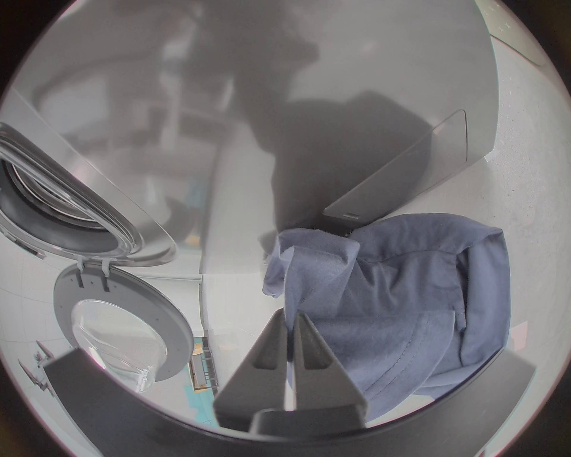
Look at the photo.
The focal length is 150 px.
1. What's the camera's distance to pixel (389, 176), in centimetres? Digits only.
9.6
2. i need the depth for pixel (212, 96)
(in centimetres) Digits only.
4.1
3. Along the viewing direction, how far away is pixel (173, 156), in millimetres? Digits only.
61
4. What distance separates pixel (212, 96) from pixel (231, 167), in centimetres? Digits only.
3.8
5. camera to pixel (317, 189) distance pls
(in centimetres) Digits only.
10.4
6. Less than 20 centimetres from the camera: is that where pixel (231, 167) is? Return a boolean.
true
